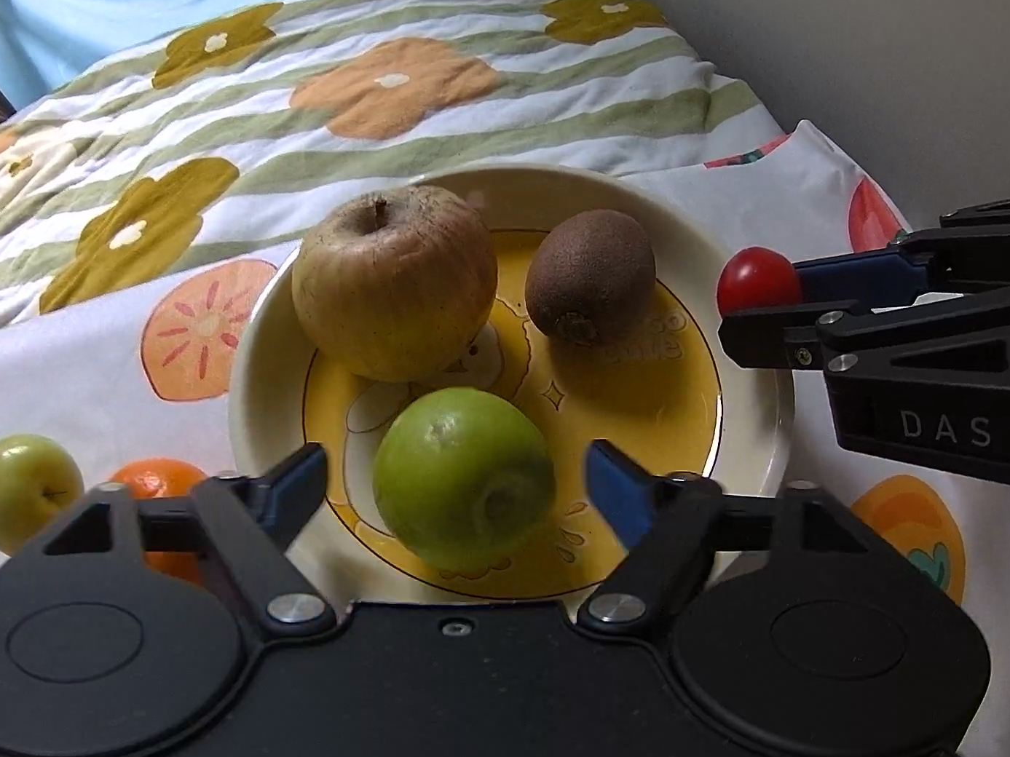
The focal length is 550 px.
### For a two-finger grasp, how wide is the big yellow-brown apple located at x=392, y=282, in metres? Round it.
about 0.07 m

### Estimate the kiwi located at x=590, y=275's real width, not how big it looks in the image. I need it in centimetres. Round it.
about 5 cm

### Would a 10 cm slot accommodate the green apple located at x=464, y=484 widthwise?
yes

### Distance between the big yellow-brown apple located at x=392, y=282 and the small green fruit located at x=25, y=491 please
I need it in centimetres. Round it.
about 16 cm

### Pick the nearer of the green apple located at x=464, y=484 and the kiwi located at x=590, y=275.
the green apple

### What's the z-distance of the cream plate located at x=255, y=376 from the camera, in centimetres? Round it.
about 19 cm

